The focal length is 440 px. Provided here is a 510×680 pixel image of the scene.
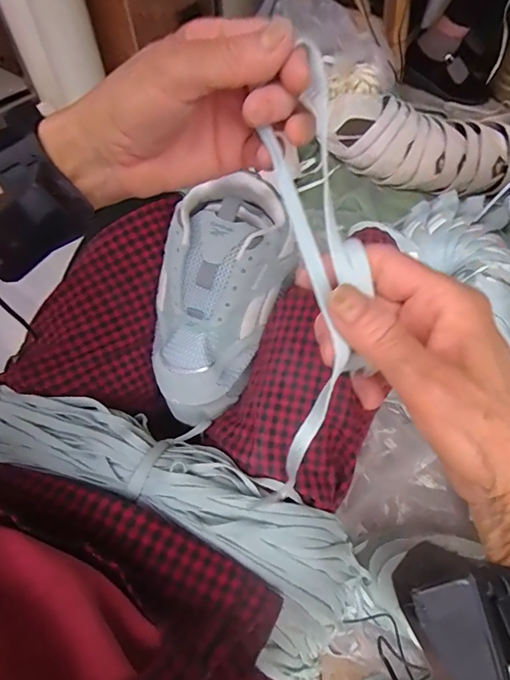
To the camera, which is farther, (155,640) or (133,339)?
(133,339)

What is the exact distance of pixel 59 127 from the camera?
0.241m

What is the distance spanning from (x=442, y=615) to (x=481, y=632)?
1.7cm

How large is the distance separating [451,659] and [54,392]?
367 mm

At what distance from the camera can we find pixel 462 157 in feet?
2.850

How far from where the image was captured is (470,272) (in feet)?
2.378

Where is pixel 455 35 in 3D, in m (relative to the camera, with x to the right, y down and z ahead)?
(0.478, -0.722, 1.042)

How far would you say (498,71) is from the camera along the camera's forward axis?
3.474ft

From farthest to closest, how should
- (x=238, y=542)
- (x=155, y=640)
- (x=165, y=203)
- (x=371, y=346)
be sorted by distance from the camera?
(x=165, y=203), (x=238, y=542), (x=155, y=640), (x=371, y=346)

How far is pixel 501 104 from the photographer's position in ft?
3.563

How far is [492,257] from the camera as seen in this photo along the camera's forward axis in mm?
720

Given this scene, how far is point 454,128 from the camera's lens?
0.887m

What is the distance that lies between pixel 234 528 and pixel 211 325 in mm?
173

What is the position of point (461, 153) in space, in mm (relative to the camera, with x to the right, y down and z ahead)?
(416, -374, 870)

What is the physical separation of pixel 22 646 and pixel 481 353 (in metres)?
0.248

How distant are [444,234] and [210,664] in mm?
732

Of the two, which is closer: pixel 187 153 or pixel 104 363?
pixel 187 153

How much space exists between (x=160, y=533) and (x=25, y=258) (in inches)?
7.90

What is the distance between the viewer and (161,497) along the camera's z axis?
334mm

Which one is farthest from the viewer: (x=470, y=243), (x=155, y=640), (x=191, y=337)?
(x=470, y=243)

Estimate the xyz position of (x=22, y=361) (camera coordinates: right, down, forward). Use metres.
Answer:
(-0.215, 0.021, 0.422)

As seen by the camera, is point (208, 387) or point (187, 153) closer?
point (187, 153)

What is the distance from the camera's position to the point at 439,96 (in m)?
1.140
